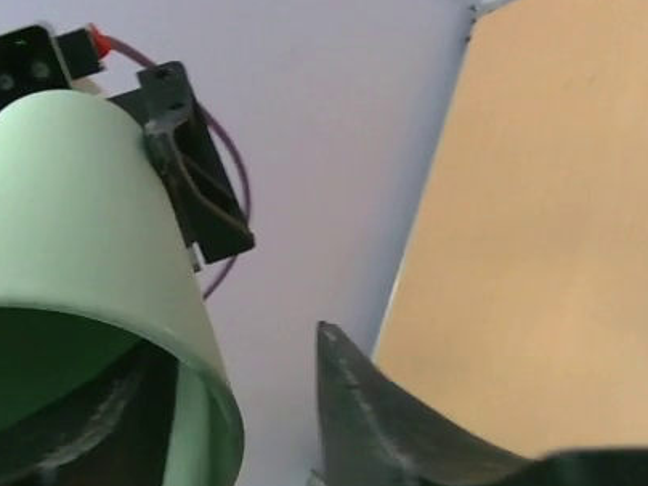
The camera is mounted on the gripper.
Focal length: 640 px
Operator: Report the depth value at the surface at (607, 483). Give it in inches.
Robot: 1.3 inches
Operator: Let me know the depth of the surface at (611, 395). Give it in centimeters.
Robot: 55.1 centimeters
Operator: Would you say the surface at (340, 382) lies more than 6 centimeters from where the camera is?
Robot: yes
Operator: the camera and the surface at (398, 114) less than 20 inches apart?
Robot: no
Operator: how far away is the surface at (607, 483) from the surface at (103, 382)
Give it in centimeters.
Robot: 8.7 centimeters
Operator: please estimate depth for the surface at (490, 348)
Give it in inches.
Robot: 27.4 inches
